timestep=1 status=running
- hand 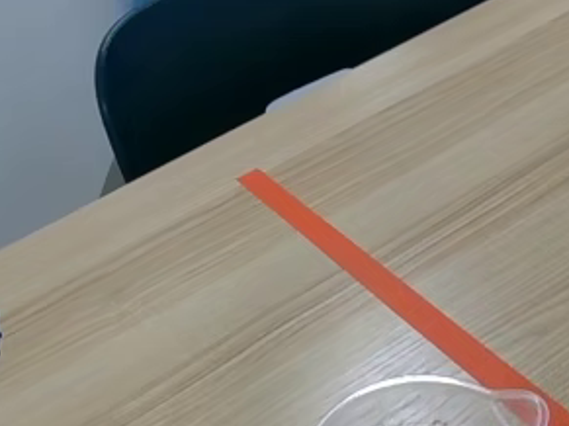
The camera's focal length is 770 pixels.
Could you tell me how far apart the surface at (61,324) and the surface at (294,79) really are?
~37.3 cm.
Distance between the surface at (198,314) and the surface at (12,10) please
~114.3 cm.
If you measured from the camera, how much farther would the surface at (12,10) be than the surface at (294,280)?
~94.4 cm.
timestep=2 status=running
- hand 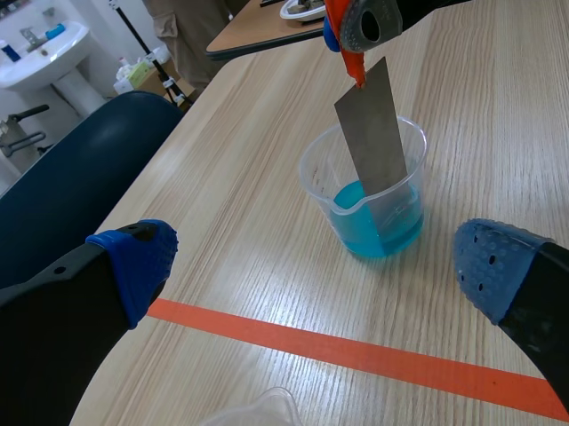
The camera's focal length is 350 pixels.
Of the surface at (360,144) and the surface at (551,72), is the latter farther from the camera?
Yes.
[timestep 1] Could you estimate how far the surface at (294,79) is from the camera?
~76.9 cm.
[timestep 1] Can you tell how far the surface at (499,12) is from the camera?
~72.6 cm.
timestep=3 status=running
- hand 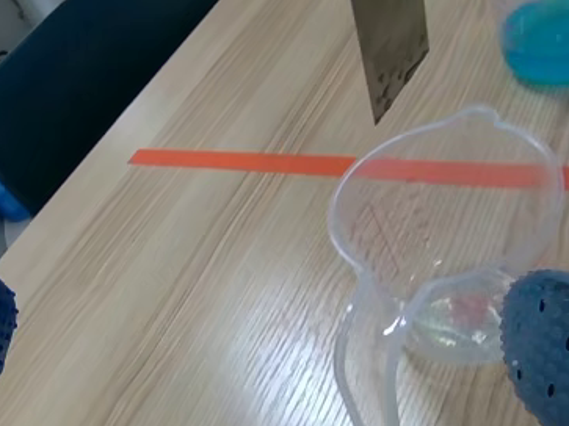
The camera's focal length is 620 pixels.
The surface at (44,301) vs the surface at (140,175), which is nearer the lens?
The surface at (44,301).
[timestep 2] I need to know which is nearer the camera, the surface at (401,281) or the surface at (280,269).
The surface at (401,281).
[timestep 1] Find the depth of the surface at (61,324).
~49.9 cm.
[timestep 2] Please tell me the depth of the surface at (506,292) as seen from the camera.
~8.5 cm.
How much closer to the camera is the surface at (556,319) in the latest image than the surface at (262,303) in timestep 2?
21.6 cm.
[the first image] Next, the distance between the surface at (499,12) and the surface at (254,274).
~37.8 cm.
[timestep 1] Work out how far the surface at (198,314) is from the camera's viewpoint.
~48.5 cm.
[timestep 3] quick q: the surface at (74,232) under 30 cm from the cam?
No.
